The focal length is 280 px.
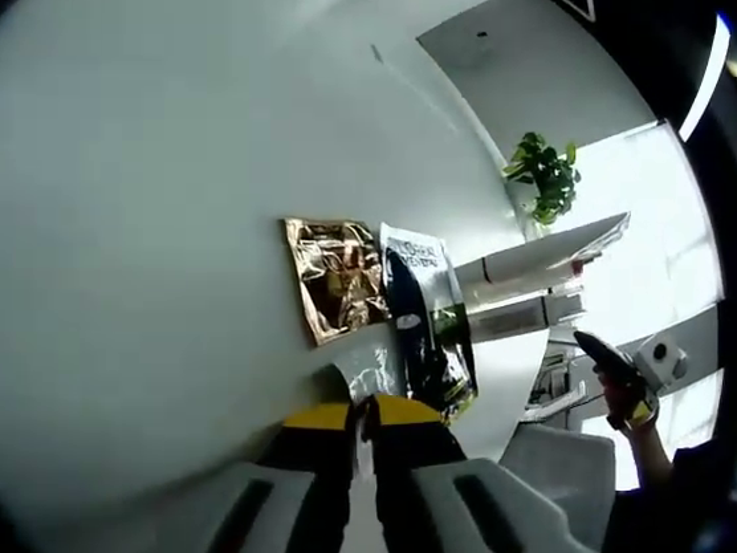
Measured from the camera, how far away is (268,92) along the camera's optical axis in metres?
0.140

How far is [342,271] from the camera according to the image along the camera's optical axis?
5.82 inches

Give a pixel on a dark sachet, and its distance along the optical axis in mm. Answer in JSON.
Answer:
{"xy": [428, 329], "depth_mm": 195}

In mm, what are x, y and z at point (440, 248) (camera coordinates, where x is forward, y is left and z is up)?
(256, -68, 26)

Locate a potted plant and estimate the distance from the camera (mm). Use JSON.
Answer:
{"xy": [544, 177], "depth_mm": 855}

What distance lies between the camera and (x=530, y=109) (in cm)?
204.0

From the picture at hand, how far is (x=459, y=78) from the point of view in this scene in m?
2.422

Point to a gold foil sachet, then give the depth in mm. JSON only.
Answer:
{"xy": [337, 276], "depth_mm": 144}

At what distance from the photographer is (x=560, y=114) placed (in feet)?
6.144

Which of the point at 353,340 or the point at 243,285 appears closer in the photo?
the point at 243,285

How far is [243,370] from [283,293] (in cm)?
3.9

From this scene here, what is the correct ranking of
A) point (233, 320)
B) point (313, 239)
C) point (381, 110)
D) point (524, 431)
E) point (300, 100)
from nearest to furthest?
point (233, 320) < point (313, 239) < point (300, 100) < point (381, 110) < point (524, 431)

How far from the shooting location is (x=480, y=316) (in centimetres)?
24.6

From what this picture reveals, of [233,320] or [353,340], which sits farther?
[353,340]

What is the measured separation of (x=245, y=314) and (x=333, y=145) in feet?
0.429

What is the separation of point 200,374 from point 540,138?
3.974 ft

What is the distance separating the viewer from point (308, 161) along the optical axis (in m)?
0.153

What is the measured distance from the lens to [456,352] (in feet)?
0.720

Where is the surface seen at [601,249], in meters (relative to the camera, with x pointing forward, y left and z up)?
(0.202, -0.227, 0.024)

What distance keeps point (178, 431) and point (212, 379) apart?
0.025 metres
